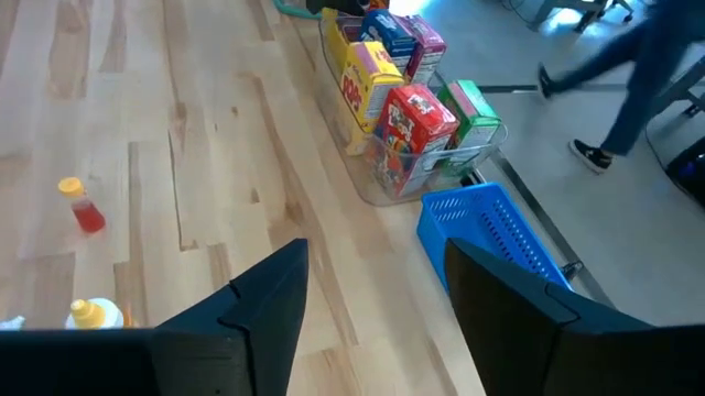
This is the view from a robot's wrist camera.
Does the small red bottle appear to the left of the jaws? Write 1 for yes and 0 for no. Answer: 1
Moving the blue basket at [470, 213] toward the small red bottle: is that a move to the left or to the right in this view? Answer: Left
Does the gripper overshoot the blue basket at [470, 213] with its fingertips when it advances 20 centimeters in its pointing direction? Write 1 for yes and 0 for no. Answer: 0
